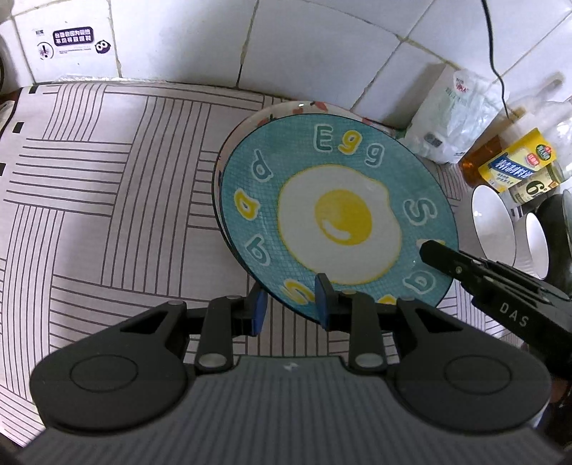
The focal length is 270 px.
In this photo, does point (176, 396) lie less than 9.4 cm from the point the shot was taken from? yes
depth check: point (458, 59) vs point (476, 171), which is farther Point (476, 171) is further.
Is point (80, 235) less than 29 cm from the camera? yes
